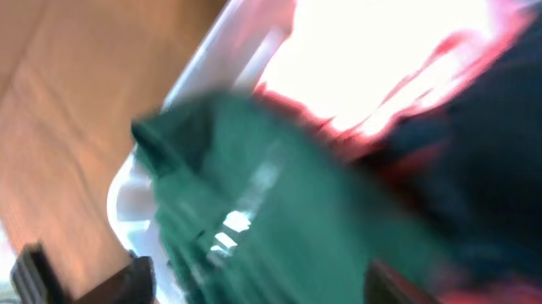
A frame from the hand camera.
jaw tip to the pink garment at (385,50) distance (meters):
0.140
lateral correction for the cloth at (278,223) (meters; use signs: + is left):
-0.010
forward reach from the gripper tips to the cloth at (278,223) (meters):
0.069
